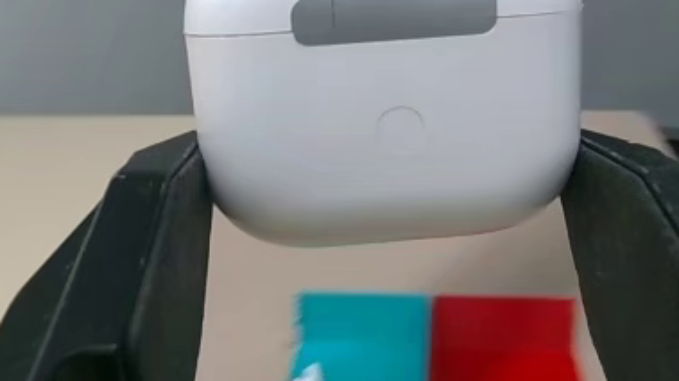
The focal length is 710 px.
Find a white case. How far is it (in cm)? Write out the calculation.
Position in the image: (386, 52)
Edges: (192, 87), (580, 62)
Size in pixels = sqrt((580 - 192)**2 + (87 - 62)**2) = 389 px
Real size ~ 4.9 cm
Depth = focal length * real size / size in pixels = 710 * 4.9 / 389 = 8.9 cm
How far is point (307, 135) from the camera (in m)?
0.09
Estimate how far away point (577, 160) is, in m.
0.10
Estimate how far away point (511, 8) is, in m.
0.08
